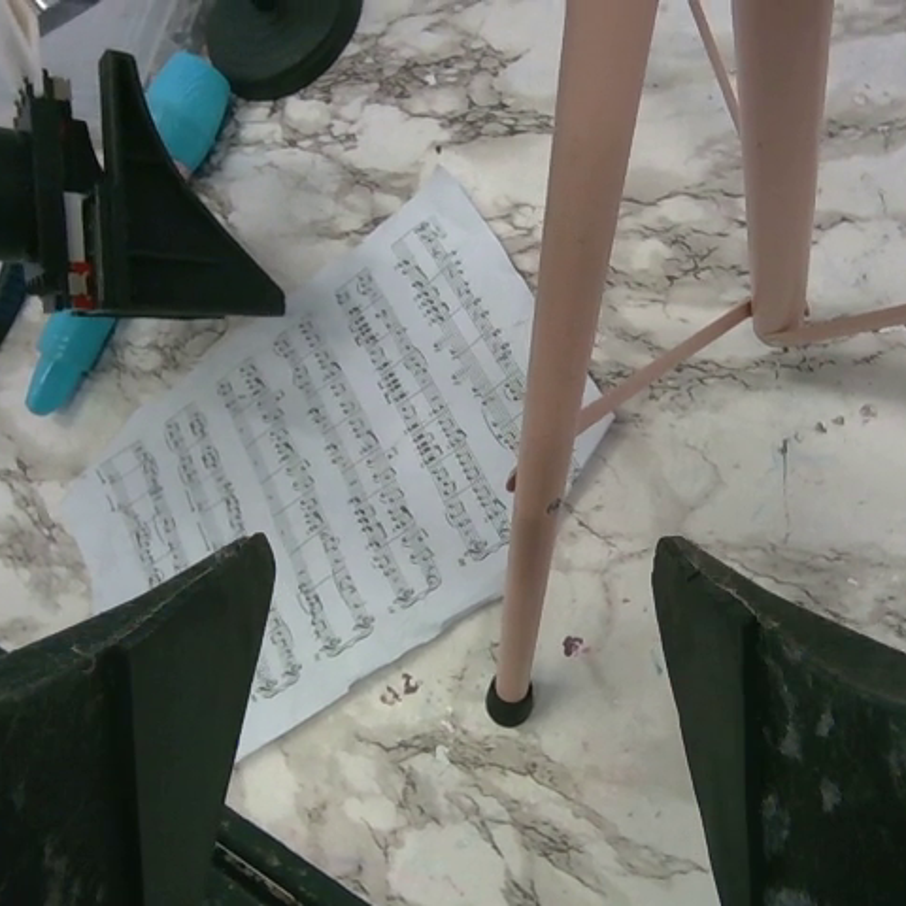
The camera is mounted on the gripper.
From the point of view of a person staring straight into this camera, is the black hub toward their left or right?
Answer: Right.
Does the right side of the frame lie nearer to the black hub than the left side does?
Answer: No.
